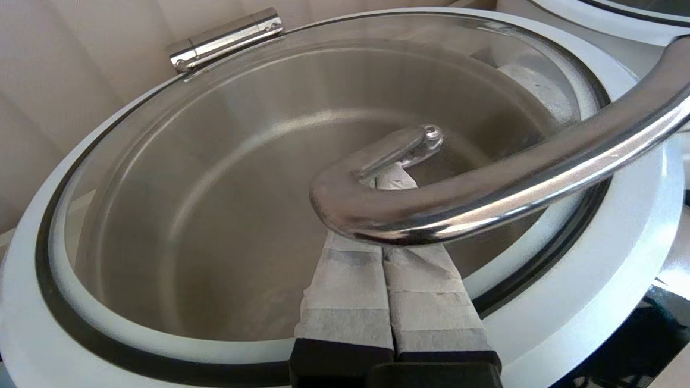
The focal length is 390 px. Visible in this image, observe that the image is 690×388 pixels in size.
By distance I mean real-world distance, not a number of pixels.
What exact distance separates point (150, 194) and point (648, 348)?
38.5 cm

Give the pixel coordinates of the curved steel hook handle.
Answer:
[496, 184]

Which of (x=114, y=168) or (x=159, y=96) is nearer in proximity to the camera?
(x=114, y=168)

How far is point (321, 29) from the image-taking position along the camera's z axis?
0.366 metres

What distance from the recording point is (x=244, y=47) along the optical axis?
0.369 metres

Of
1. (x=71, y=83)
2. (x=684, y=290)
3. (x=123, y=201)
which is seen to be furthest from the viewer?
(x=71, y=83)

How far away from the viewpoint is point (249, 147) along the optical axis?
0.362 meters

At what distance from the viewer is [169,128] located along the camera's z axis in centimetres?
30.9

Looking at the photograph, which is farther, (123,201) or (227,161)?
(227,161)

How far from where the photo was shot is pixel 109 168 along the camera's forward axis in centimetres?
25.9

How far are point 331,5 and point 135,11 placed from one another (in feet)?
0.703

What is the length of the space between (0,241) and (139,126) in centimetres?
22.7

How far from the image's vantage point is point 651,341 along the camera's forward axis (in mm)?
284

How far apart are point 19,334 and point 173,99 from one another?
227 millimetres

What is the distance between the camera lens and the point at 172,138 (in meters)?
0.312

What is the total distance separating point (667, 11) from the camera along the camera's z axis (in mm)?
353

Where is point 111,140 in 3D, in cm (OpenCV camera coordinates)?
(-16.7, -3.8, 27.3)

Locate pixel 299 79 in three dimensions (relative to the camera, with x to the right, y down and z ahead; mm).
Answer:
(-42, -106, 358)
